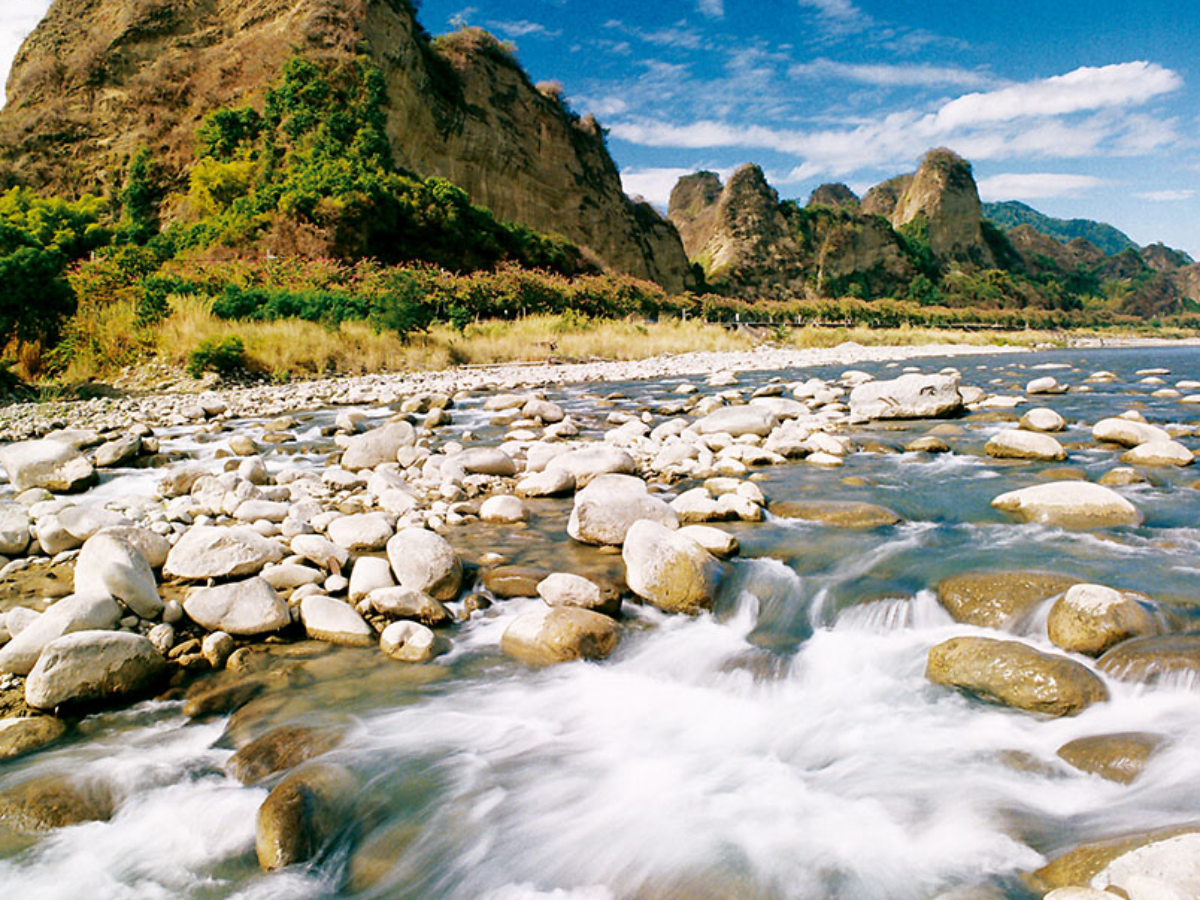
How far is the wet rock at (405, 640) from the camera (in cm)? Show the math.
Edges: (379, 641), (438, 641)
Physical size ≈ 33.3 cm
Apparent size = 438 − 379 = 59 px
Focal length ≈ 750 px
Depth = focal length × physical size ÷ apparent size = 750 × 33.3 ÷ 59 = 423.3 cm
